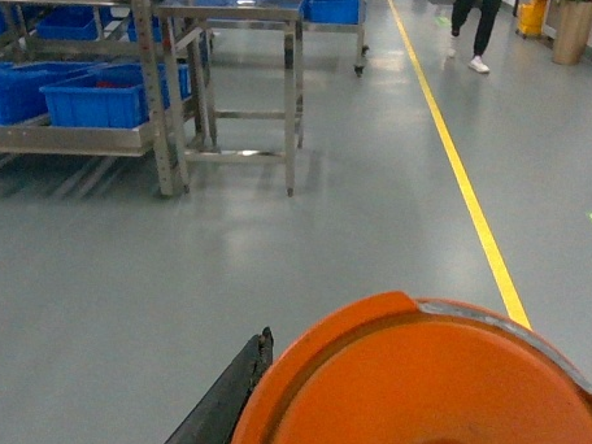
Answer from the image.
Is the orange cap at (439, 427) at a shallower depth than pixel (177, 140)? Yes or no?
yes
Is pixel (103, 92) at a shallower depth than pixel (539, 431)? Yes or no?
no
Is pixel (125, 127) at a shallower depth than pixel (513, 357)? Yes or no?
no
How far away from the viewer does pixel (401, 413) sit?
67 mm
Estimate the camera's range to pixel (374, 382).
68 mm
